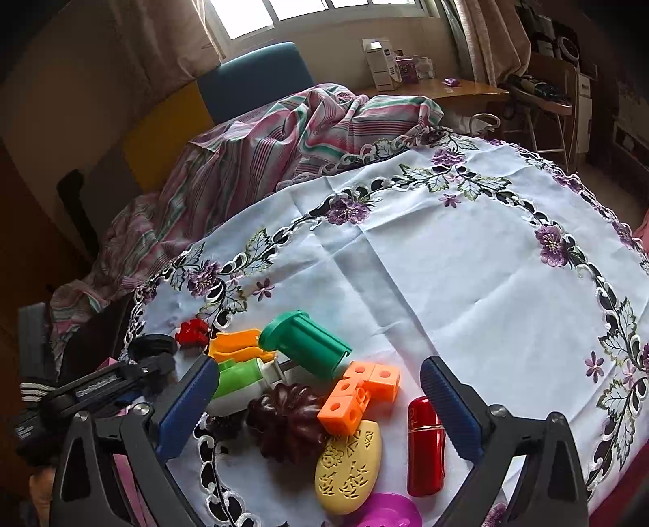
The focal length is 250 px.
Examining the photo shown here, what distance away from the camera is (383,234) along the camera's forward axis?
275 mm

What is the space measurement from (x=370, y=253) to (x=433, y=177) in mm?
177

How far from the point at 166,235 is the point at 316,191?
17.73 inches

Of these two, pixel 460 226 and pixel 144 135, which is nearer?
pixel 460 226

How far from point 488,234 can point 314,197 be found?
0.25m

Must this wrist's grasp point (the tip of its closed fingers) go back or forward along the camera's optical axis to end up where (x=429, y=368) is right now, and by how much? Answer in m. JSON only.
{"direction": "back", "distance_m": 0.030}

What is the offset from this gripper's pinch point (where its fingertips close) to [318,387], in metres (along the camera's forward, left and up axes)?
(0.067, 0.001, -0.051)

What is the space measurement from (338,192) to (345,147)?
0.12m

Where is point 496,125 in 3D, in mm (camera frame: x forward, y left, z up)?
(551, -601, 534)

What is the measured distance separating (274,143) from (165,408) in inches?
19.23

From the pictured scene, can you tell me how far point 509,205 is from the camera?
243 millimetres

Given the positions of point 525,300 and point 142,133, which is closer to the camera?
point 525,300

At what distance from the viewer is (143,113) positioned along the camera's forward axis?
67.4cm

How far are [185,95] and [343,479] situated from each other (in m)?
1.04

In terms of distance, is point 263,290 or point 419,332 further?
point 263,290

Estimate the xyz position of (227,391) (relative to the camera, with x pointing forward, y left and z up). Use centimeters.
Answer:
(17.2, 7.1, -8.4)

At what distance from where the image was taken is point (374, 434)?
0.14m

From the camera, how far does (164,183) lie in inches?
29.11

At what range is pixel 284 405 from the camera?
0.529ft

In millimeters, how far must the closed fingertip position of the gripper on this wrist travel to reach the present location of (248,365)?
87

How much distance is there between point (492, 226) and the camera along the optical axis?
23.5 centimetres

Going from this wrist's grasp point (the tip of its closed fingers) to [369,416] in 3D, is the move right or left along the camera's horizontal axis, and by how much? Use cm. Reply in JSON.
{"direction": "right", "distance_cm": 3.8}

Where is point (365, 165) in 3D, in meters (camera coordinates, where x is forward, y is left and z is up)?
(0.396, -0.081, 0.206)

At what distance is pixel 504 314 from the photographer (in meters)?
0.17

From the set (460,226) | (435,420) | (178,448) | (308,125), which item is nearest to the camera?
(178,448)

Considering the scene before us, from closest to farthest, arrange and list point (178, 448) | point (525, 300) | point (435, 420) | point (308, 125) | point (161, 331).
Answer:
point (178, 448), point (435, 420), point (525, 300), point (161, 331), point (308, 125)

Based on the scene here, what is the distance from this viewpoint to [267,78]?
2.041 feet
